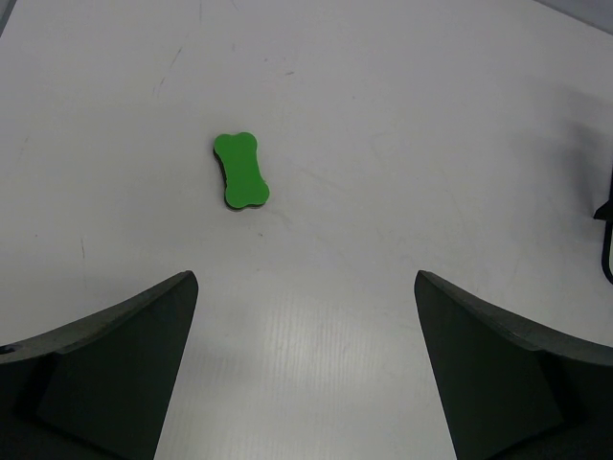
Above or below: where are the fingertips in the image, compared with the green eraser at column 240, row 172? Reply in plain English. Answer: In the image, the fingertips are below the green eraser at column 240, row 172.
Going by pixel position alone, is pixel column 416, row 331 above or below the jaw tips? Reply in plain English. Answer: Pixel column 416, row 331 appears below the jaw tips in the camera image.
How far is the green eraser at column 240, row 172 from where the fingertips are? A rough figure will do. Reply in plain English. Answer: Estimated at 23 cm.
